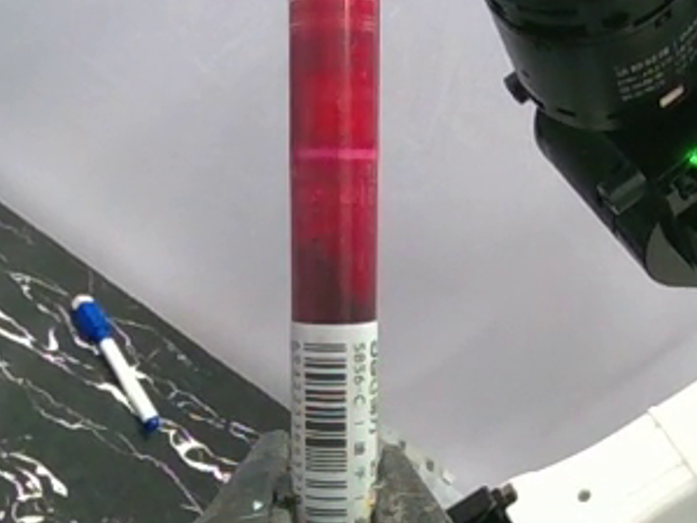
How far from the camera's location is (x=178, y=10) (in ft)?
2.33

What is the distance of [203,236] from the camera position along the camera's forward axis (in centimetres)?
76.4

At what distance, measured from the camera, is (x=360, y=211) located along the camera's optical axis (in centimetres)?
10.7

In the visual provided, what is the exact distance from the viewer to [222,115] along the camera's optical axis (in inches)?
28.83

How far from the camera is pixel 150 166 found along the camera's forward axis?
75.0 cm

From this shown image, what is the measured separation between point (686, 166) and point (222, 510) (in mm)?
208

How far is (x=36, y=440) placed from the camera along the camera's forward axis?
0.55 metres

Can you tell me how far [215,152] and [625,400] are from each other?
36.6 cm

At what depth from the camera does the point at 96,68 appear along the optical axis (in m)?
0.73

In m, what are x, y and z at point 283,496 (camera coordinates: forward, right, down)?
(0.113, -0.007, 0.027)

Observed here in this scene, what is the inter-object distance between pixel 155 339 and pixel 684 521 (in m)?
0.39

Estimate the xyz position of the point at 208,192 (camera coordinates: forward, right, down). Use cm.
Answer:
(75.2, -10.3, -5.0)

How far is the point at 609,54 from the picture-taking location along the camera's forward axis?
0.25m

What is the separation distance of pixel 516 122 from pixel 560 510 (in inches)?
12.54

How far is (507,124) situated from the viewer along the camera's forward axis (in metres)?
0.72

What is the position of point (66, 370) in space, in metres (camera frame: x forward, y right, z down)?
(0.620, -0.174, 0.068)
